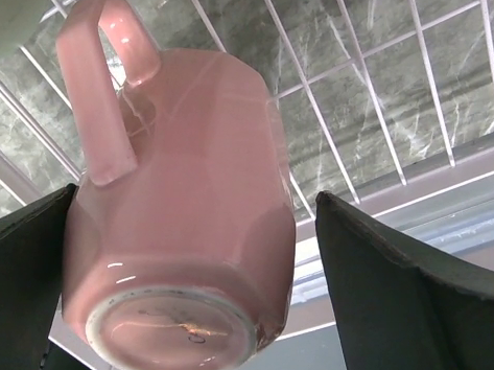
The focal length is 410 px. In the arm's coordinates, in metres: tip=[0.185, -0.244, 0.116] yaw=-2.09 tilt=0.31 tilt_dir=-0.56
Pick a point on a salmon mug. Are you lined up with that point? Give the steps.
Salmon mug: pixel (181, 228)
Spot straight below the gripper: (197, 198)
Offset right in the image ≈ -0.003 m
Offset up in the image ≈ 0.025 m (measured parallel to the ground, though from here the point appears below the landing spot)
Image right, in the arm's axes = (cos(yaw), sin(yaw)) = (cos(-2.09), sin(-2.09)) = (-0.496, -0.868)
Image up, in the arm's axes = (-sin(yaw), cos(yaw)) = (0.868, -0.496)
Move = offset right × image right + offset up × image up = -0.003 × (-0.496, -0.868) + 0.025 × (0.868, -0.496) = (0.023, -0.010) m
New position = tip + move = (0.185, -0.244) + (0.023, -0.010) = (0.208, -0.254) m
Distance to move = √(0.023² + (-0.010)²) = 0.025 m
Lined up (within 0.02 m)? 0.025 ≥ 0.02, so no
